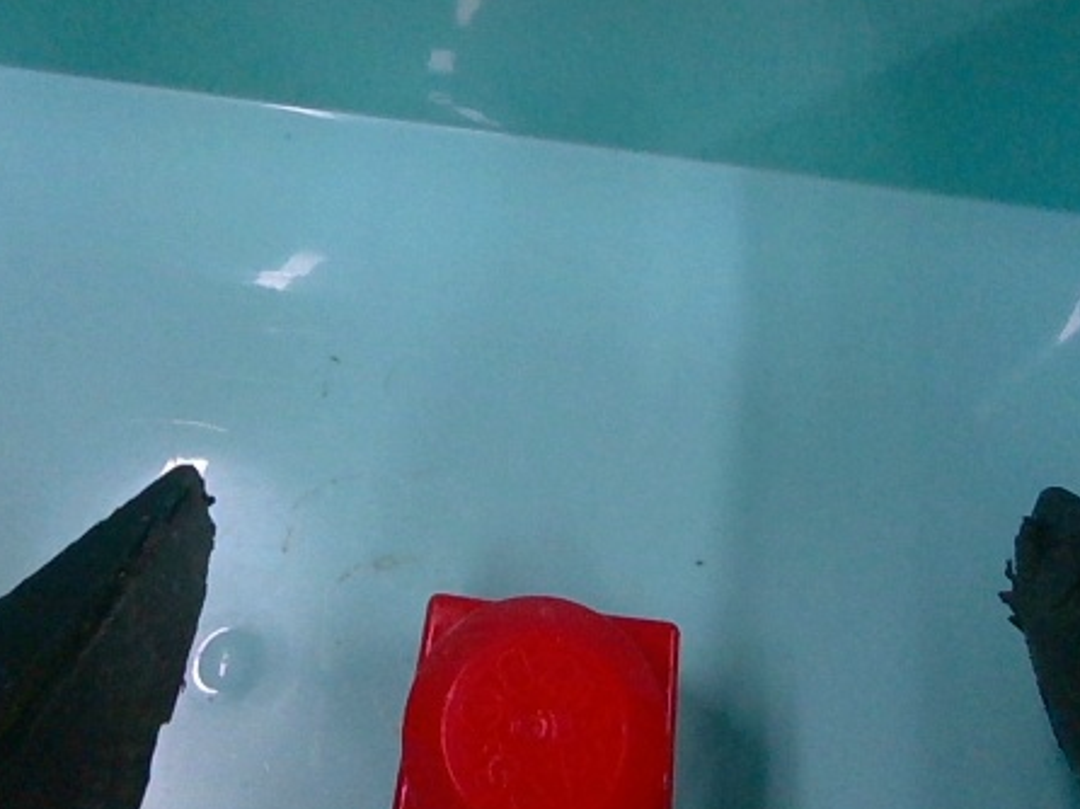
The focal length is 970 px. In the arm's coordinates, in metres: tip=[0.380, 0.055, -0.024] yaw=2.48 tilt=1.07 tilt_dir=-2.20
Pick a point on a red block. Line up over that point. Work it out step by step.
Red block: at (533, 725)
Going straight down, the gripper lands at: (598, 628)
Offset right in the image ≈ -0.008 m
Offset up in the image ≈ -0.021 m
Image right, in the arm's axes = (cos(yaw), sin(yaw)) = (cos(2.48), sin(2.48)) = (-0.789, 0.614)
Image up, in the arm's axes = (-sin(yaw), cos(yaw)) = (-0.614, -0.789)
Move = offset right · image right + offset up · image up = -0.008 · (-0.789, 0.614) + (-0.021) · (-0.614, -0.789) = (0.019, 0.012) m
Goal = tip + move = (0.380, 0.055) + (0.019, 0.012) = (0.399, 0.067) m
Distance to move = √(0.019² + 0.012²) = 0.022 m
Lined up before moving (within 0.02 m)? 0.022 ≥ 0.02, so no
